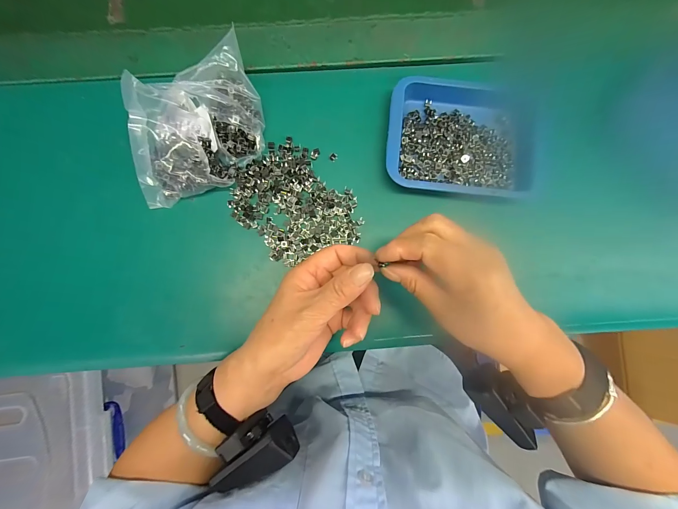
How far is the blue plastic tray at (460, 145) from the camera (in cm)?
30.1
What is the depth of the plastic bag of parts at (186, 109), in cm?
27.3
